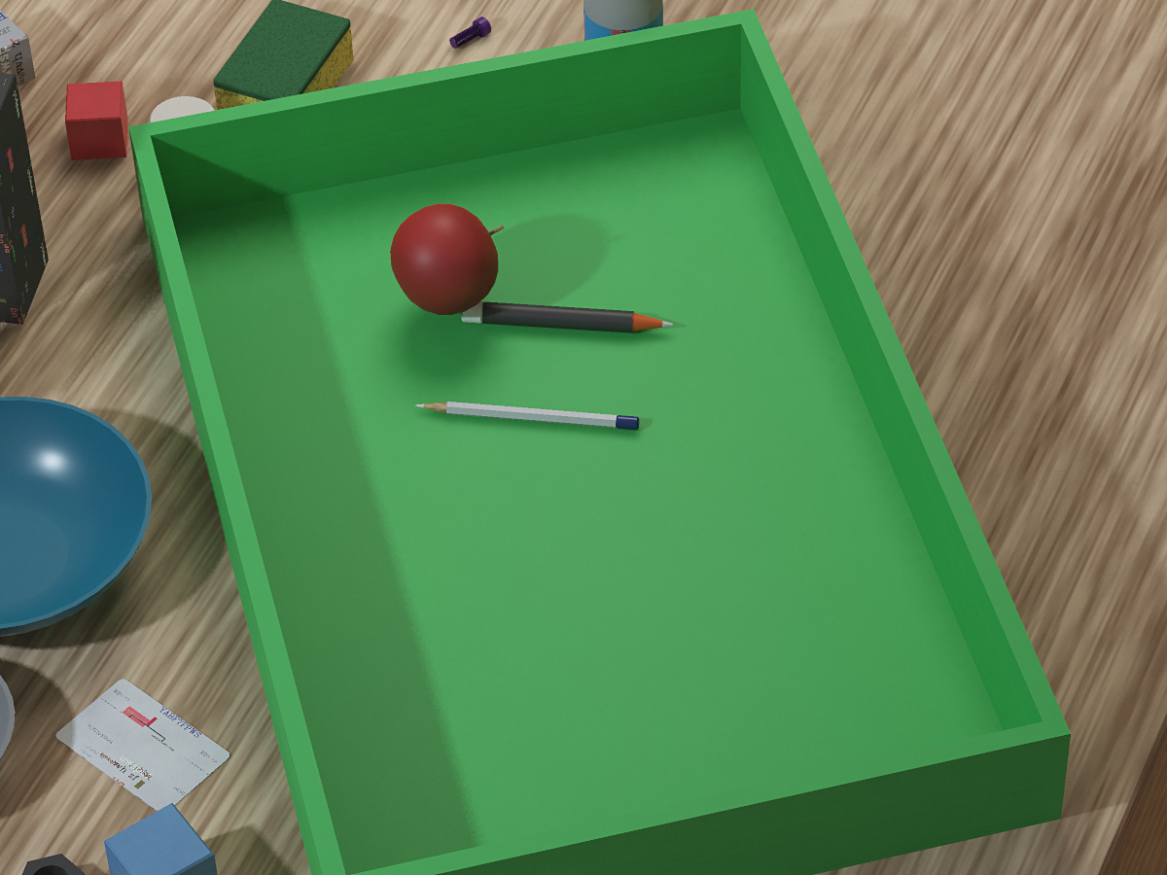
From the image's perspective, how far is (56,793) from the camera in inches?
82.18

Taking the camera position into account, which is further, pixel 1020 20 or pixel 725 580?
pixel 1020 20

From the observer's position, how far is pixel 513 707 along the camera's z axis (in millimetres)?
2117

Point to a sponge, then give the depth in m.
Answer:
[285, 55], 2.438 m

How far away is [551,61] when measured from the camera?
2373 millimetres

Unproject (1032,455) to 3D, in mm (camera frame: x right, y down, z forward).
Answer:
(264, 11, 2240)

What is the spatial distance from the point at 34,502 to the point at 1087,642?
61.6 cm

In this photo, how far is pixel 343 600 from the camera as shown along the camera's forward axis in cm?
217.2

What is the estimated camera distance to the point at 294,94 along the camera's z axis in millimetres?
2413

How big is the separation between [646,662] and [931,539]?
181 mm

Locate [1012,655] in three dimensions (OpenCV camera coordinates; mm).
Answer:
(231, 117, 2045)

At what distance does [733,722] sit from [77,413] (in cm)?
43.1

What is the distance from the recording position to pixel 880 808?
2.01 meters

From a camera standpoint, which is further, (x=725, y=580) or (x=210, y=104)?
(x=210, y=104)

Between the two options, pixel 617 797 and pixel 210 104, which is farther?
pixel 210 104

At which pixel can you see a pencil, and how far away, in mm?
(535,415), 2257 mm

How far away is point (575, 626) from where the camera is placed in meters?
2.16

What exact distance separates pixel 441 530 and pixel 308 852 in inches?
9.88

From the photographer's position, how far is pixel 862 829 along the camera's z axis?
2.02 meters
